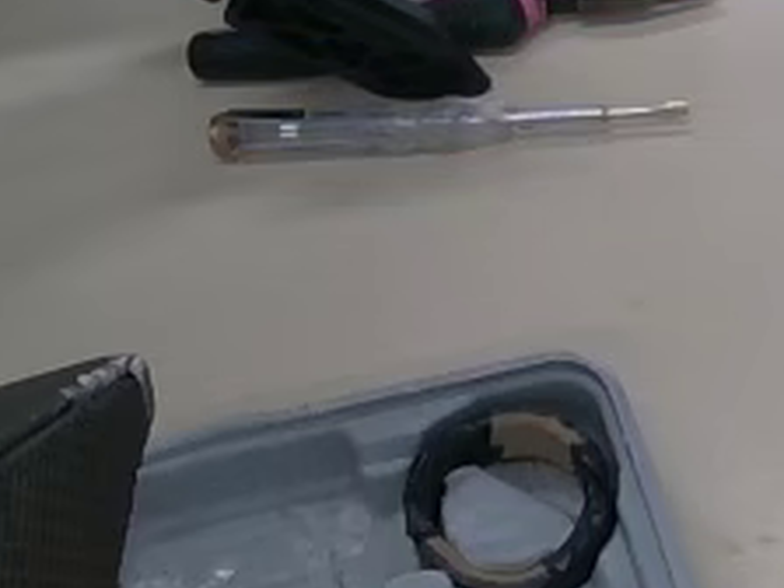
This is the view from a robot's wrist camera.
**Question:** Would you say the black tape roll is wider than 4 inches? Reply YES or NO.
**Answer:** NO

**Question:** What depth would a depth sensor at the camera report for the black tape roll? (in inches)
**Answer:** roughly 12.0 inches

